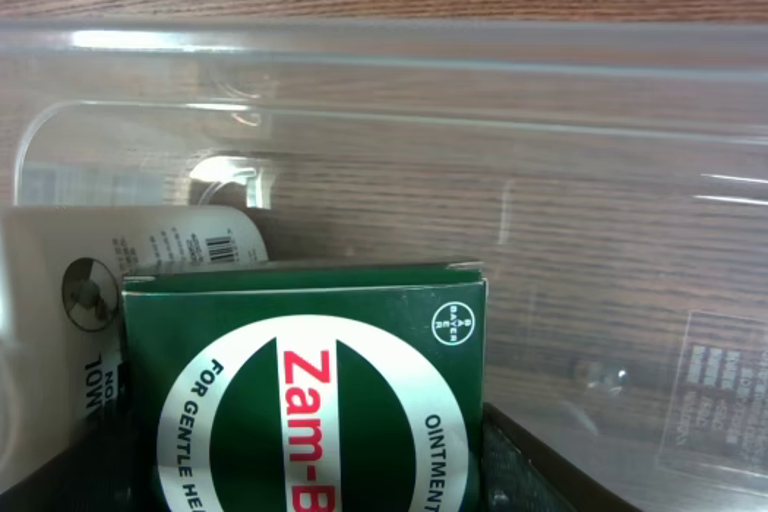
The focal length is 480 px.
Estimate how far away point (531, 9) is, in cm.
14.0
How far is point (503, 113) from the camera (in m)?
0.14
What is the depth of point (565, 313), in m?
0.14
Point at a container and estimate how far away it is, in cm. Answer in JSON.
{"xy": [568, 151], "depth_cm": 14.1}
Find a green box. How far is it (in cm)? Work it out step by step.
Pixel: (305, 363)
Endpoints: (132, 386), (482, 386)
Span in pixels = 482 - 132 = 350 px
Physical span ≈ 5.8 cm
Distance from the camera = focal length * physical span / span in pixels = 480 * 5.8 / 350 = 8.0 cm
